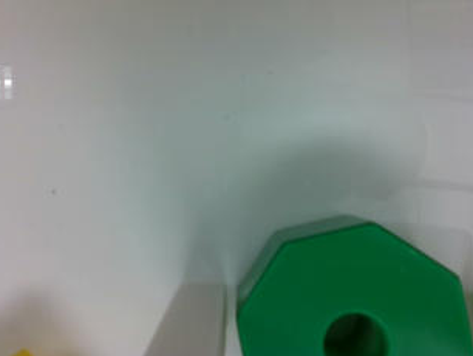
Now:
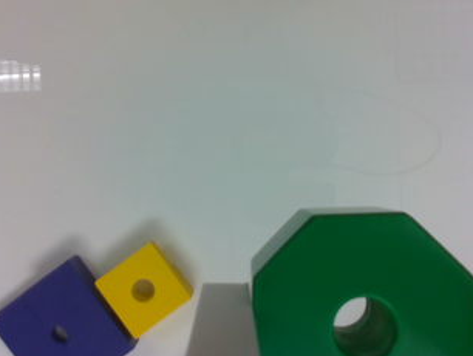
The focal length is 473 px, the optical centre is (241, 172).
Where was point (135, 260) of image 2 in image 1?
out of view
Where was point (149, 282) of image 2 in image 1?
out of view
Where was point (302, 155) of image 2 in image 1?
[380, 144]
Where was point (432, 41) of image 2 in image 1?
out of view
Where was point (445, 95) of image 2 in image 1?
out of view
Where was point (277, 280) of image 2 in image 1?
moved
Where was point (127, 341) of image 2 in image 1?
out of view
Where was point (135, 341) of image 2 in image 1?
out of view
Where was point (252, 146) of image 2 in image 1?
[265, 122]
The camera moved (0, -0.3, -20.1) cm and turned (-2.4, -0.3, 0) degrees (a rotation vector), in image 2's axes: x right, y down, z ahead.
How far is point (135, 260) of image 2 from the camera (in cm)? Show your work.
In image 1: out of view, so can't triangulate
Estimated depth ≈ 34.0 cm
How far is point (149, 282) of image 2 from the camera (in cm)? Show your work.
In image 1: out of view, so can't triangulate
Estimated depth ≈ 35.0 cm
